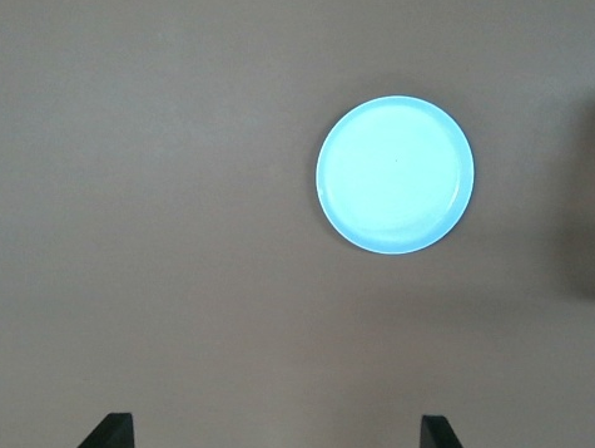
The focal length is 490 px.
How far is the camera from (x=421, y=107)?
1.879 feet

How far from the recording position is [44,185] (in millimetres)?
638

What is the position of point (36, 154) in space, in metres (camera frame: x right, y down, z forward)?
(-0.334, -0.088, 0.634)

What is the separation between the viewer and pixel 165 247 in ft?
2.08

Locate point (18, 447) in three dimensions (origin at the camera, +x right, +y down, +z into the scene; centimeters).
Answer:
(-40.8, 32.5, 68.9)

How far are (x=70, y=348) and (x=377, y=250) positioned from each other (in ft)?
1.44

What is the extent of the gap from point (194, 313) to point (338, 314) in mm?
191

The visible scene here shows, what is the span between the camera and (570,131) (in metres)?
0.57

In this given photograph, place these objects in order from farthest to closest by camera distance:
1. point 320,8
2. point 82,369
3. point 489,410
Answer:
point 82,369 > point 489,410 > point 320,8

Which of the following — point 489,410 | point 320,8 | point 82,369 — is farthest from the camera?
point 82,369

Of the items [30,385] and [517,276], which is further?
[30,385]

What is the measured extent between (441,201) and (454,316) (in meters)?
0.15

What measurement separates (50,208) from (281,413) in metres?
0.41

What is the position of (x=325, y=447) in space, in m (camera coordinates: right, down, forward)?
(0.038, 0.308, 0.649)

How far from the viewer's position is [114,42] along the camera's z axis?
23.96 inches

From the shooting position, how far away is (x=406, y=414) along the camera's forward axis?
2.078 ft

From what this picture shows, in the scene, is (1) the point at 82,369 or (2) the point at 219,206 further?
(1) the point at 82,369

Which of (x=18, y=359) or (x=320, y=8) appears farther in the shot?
(x=18, y=359)

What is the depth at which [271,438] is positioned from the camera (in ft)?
2.15

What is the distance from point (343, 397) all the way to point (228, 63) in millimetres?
451

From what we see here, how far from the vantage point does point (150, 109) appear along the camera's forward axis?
61.4cm

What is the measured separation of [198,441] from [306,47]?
540 mm

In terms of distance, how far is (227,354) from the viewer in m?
0.64
